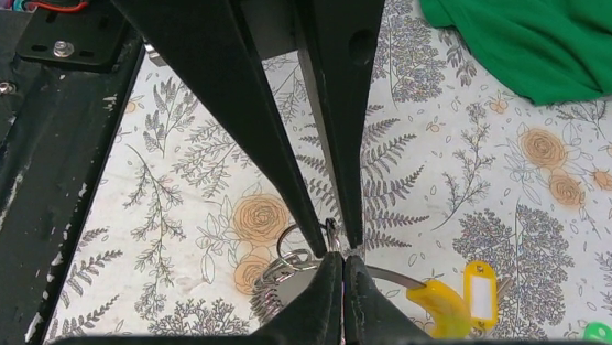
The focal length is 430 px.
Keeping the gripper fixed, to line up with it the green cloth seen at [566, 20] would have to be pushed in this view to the left.
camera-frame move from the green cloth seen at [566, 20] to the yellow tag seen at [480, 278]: 101 mm to the left, 212 mm down and 79 mm back
